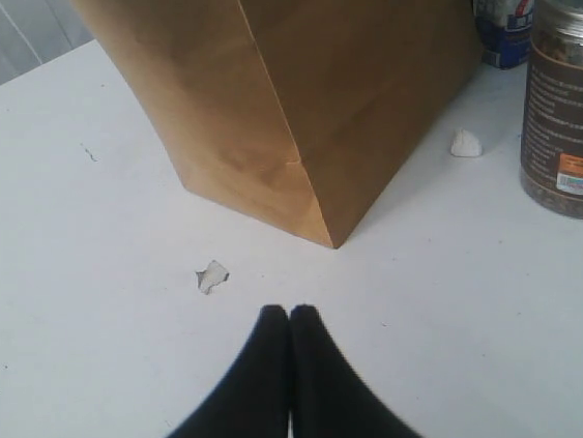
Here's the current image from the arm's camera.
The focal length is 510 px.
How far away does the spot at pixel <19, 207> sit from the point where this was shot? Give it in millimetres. 432 mm.
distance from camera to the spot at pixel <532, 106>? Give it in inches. 10.6 in.
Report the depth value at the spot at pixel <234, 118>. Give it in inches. 10.4 in.
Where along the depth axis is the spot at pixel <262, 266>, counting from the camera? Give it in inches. 12.6 in.
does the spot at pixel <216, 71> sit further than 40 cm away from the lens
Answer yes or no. No.
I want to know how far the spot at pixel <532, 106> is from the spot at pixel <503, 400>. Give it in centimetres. 14.8 cm.
